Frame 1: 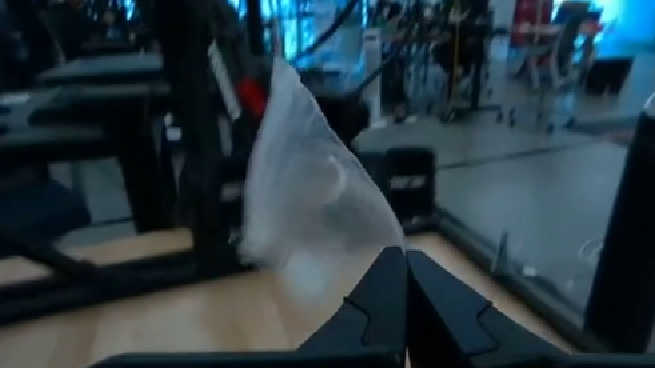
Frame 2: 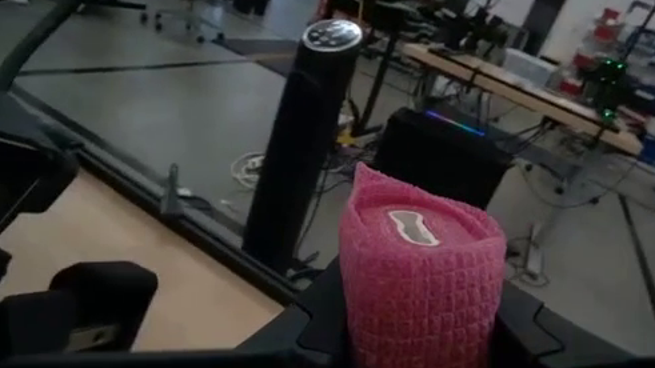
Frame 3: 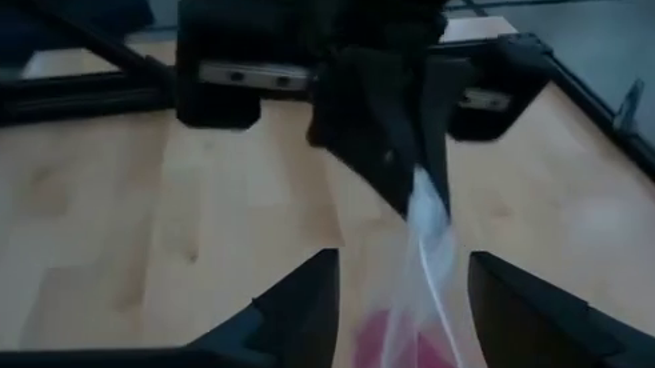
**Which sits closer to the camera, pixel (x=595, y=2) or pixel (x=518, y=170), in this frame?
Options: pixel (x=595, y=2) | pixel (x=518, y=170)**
pixel (x=518, y=170)

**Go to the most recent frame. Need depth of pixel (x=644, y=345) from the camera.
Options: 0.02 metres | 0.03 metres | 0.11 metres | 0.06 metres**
0.06 metres

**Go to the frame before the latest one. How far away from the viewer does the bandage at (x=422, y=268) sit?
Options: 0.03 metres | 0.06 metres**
0.06 metres

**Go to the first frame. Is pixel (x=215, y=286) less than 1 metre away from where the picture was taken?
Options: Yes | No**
Yes

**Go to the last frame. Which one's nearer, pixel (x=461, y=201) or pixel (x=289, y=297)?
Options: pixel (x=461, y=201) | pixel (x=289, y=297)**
pixel (x=289, y=297)

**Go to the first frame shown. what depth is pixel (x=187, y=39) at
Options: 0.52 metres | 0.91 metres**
0.52 metres

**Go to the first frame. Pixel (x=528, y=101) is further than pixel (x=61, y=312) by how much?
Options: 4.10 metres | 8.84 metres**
4.10 metres

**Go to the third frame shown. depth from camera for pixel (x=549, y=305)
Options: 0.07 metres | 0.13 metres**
0.07 metres

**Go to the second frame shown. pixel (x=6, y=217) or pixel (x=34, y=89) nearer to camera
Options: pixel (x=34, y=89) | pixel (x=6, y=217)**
pixel (x=6, y=217)

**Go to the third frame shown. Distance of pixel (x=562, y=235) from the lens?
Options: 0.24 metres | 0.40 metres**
0.40 metres

